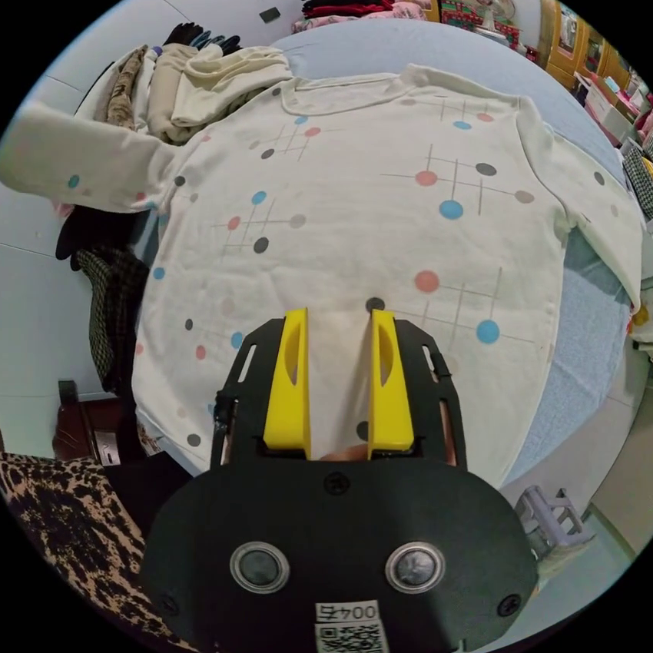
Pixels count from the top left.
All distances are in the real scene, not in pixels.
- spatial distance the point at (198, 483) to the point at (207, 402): 21 centimeters
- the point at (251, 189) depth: 21 centimeters
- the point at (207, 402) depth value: 22 centimeters
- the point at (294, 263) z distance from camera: 19 centimeters
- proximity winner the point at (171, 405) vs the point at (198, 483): the point at (198, 483)
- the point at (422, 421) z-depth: 6 centimeters
